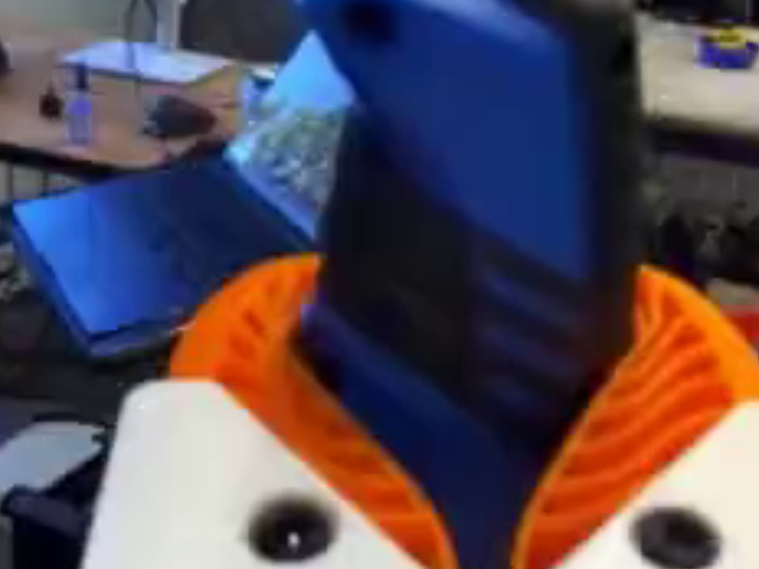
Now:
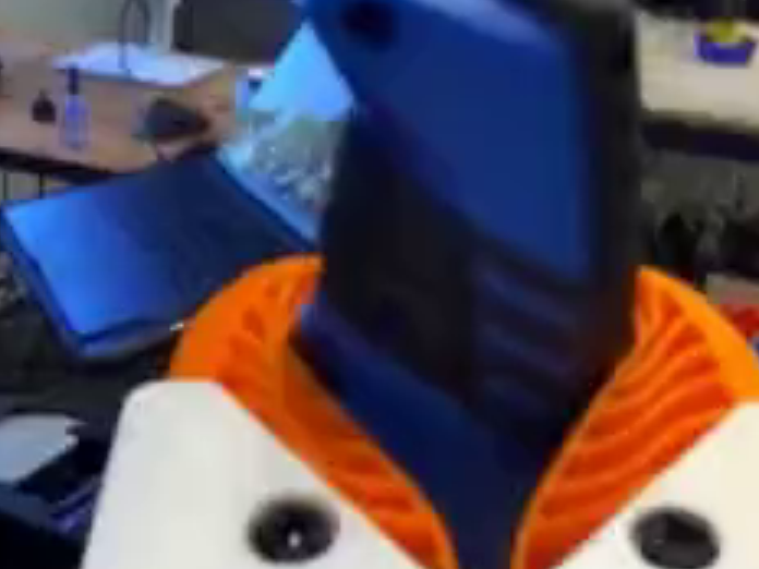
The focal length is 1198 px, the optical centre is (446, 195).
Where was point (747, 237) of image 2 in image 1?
[746, 240]
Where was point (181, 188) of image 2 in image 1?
[186, 185]
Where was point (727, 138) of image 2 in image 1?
[729, 143]
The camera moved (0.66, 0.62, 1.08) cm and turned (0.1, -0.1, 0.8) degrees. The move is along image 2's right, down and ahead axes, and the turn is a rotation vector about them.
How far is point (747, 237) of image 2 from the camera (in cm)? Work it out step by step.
Same point in image 1: (746, 240)
Lens distortion: small
Without the rotation = (746, 240) rotated by (-0.1, 0.1, -0.8) degrees = (749, 238)
Parallax in x = 749 − 747 = 2 px, too small to triangulate
Depth ≈ 277.9 cm
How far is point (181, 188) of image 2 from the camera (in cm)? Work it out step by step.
Same point in image 1: (186, 185)
Lens distortion: small
Without the rotation = (186, 185) rotated by (-0.1, 0.1, -0.8) degrees = (188, 191)
Parallax in x = 188 − 181 = 7 px, too small to triangulate
Depth ≈ 125.4 cm
